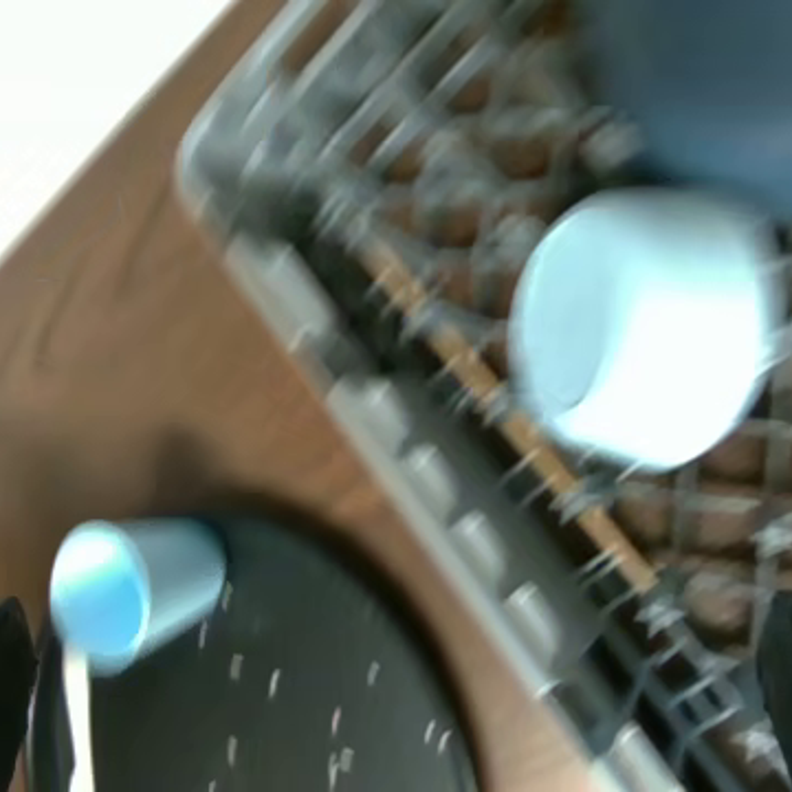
**Question:** From this vantage point, how far off is the dishwasher rack at (399,139)?
1: 147.2cm 2: 78.4cm 3: 22.2cm 4: 41.7cm
**Answer:** 4

**Question:** To have my jaws aim straight at the dishwasher rack at (399,139), which way in my camera view: up or down?
1: up 2: down
**Answer:** 1

**Question:** Say how far the tool tip is from the white bowl at (650,293).
1: 11.0cm 2: 19.1cm 3: 6.3cm
**Answer:** 2

